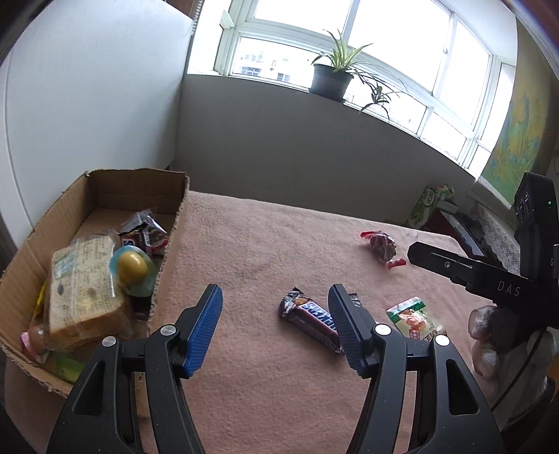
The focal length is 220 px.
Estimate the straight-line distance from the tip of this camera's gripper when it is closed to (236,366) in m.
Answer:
0.09

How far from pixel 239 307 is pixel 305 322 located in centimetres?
6.5

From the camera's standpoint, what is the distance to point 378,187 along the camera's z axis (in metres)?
0.85

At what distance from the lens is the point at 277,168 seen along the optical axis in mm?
777

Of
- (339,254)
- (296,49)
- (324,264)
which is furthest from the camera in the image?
(296,49)

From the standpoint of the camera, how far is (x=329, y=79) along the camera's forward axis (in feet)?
1.90

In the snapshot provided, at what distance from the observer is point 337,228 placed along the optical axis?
1.138 ft

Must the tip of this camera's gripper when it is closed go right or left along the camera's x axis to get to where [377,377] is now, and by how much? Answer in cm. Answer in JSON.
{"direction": "right", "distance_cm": 3.2}

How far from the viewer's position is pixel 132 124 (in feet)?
1.15

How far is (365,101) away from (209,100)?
1.23 m

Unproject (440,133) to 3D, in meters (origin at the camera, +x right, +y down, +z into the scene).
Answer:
(1.514, -0.904, 1.377)

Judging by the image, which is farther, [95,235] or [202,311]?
[95,235]

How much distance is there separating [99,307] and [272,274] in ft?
0.60

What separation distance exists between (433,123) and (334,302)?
6.819 feet

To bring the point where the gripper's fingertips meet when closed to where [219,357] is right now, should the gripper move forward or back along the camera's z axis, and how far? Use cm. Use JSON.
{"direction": "forward", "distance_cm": 2.3}

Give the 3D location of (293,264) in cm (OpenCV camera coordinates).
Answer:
(2.2, 4.1, 26.2)

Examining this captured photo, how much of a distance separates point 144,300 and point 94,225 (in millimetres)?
150

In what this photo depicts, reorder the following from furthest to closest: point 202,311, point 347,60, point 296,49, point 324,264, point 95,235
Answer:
point 296,49 > point 347,60 > point 324,264 > point 95,235 > point 202,311

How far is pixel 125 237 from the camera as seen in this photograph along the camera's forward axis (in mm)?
169

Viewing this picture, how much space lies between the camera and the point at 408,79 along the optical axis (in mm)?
1094

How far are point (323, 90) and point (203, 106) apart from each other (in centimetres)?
41.4

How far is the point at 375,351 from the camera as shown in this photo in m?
0.07

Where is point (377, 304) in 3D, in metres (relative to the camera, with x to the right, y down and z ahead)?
(0.131, 0.093, 0.241)

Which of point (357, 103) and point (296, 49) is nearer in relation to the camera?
point (296, 49)

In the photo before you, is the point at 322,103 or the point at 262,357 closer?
the point at 262,357

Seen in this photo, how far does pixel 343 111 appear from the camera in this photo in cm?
64.6

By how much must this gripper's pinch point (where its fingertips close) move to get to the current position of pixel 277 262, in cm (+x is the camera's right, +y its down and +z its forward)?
(0.3, 0.2, 12.9)
